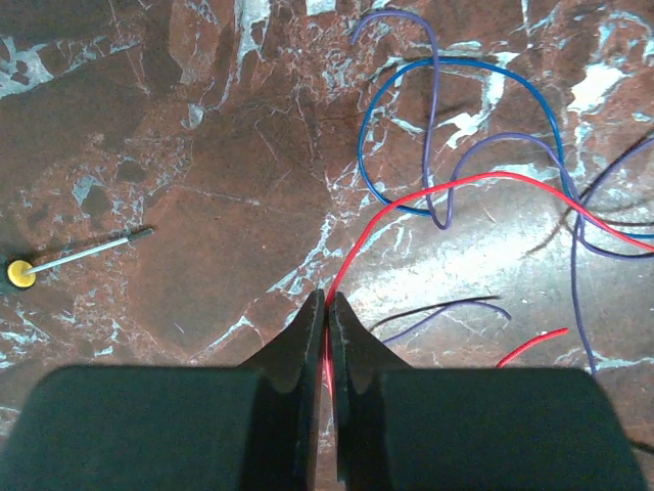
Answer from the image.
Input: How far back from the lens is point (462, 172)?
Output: About 17.8 cm
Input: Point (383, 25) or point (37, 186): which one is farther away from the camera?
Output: Point (37, 186)
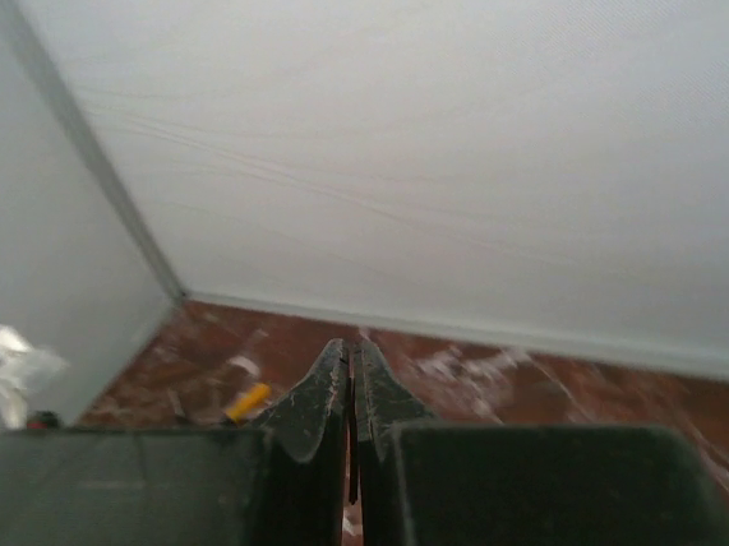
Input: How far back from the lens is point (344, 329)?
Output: About 82.8 cm
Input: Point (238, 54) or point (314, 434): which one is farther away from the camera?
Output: Point (238, 54)
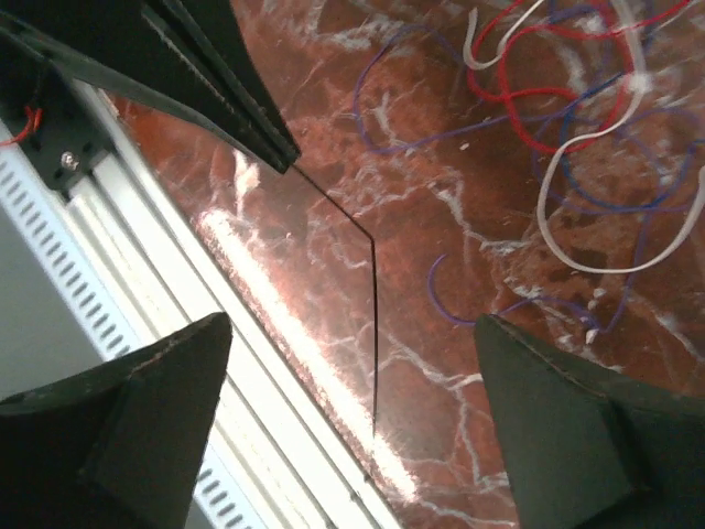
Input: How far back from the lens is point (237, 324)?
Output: About 34.5 cm
